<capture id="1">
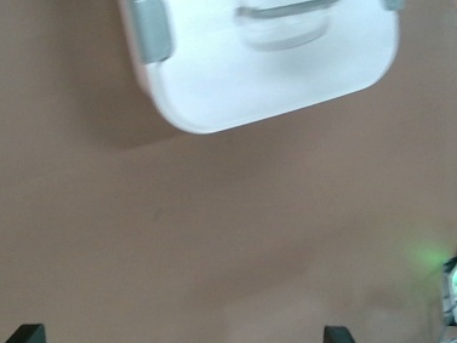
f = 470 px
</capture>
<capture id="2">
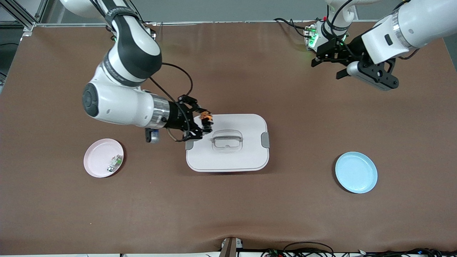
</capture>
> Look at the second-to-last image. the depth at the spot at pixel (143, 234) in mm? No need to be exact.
662 millimetres
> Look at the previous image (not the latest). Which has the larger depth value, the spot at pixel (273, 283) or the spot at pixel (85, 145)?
The spot at pixel (273, 283)
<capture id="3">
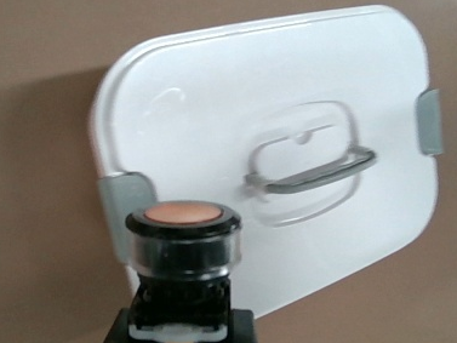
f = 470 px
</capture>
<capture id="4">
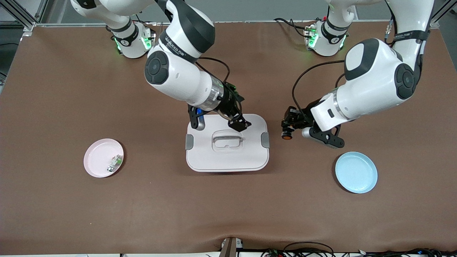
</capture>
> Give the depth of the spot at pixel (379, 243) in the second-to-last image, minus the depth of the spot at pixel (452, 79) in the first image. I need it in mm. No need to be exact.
-418 millimetres
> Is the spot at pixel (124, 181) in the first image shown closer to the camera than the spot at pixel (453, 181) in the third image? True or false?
True
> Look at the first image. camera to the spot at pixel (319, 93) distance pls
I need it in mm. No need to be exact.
567 millimetres
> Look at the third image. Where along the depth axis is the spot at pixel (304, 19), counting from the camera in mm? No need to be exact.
388 millimetres
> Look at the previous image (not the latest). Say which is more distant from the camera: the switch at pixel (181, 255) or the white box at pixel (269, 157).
The white box
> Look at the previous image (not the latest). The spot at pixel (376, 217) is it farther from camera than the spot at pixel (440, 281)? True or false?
False
